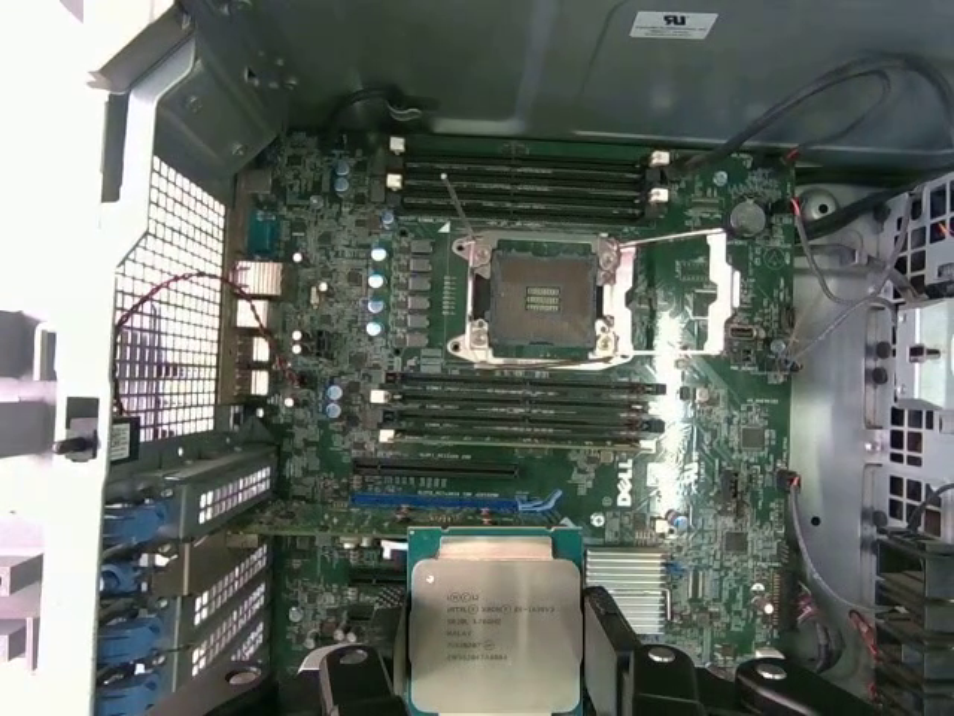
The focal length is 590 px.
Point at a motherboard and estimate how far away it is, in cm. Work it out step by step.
Location: (531, 331)
Opposite edges: (250, 401), (787, 413)
Size in the image = √((787 - 250)² + (413 - 401)²) = 537 px
Real size ≈ 29.9 cm
Depth = focal length · real size / size in the image = 590 · 29.9 / 537 = 32.9 cm
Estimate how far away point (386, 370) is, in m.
0.324
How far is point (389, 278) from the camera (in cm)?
32.7
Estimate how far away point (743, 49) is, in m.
0.239
